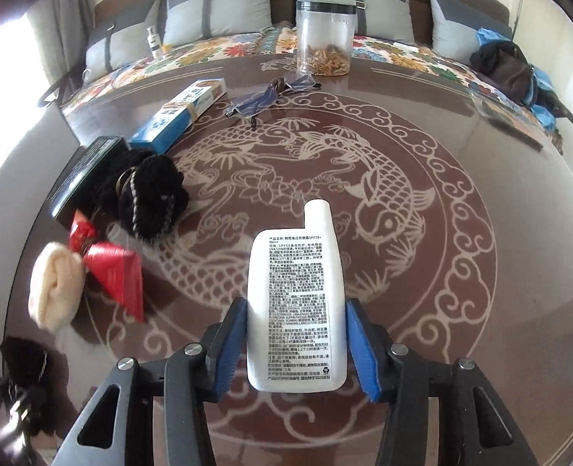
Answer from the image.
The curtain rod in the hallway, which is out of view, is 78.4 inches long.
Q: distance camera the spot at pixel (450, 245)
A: 0.143 metres
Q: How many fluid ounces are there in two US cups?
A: 16 fluid ounces
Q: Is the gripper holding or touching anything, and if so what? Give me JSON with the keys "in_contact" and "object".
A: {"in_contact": true, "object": "flat white bottle with printed text"}
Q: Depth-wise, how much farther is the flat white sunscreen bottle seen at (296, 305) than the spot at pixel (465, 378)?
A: 0.060 metres
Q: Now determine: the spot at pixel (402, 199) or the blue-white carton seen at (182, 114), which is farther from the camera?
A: The blue-white carton seen at (182, 114)
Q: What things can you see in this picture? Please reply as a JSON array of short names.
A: ["flat white bottle", "clear jar", "blue and white box", "dark box", "sunglasses", "black scrunchie", "red hair accessory", "cream scrunchie", "patterned brown table", "cushions", "black gripper fingers"]
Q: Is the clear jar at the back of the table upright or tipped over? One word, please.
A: Upright
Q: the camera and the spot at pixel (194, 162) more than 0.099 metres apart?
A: Yes
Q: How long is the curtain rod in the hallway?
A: 78.4 inches
